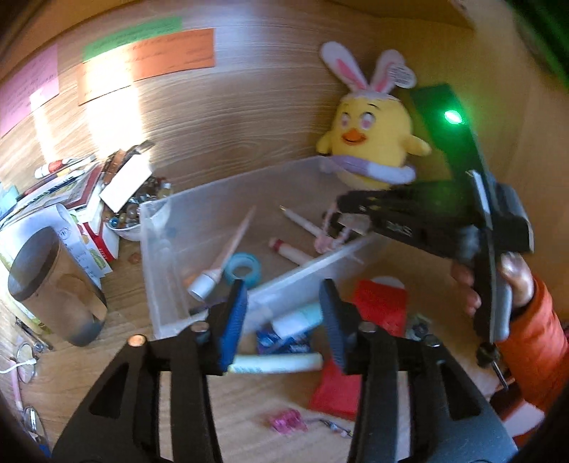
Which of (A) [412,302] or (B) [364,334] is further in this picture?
(A) [412,302]

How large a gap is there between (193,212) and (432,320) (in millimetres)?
315

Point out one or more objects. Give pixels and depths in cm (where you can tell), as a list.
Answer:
- red pouch [381,306]: 17.7 cm
- silver cap [203,286]: 20.3 cm
- metal cup [53,281]
- pen [302,223]: 29.3 cm
- pink clip [286,424]
- red-capped stick [290,251]: 24.9 cm

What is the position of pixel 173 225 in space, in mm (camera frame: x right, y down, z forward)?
(-138, -7, 246)

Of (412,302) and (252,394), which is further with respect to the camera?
(412,302)

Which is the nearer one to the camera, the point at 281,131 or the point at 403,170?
the point at 403,170

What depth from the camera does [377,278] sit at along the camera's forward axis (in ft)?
0.714

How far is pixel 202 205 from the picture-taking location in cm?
25.2

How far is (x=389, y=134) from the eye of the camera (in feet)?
0.927

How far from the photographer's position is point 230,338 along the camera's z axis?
0.077 m

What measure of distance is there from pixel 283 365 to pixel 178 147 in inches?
12.51

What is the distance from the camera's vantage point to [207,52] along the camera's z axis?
0.710ft

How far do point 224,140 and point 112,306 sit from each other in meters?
0.292

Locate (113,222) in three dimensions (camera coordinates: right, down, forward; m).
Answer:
(-0.219, -0.011, 0.217)

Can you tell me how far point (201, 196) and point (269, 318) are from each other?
0.158 metres

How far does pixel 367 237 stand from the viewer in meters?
0.185

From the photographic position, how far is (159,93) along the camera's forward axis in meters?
0.224

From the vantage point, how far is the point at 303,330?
0.184m
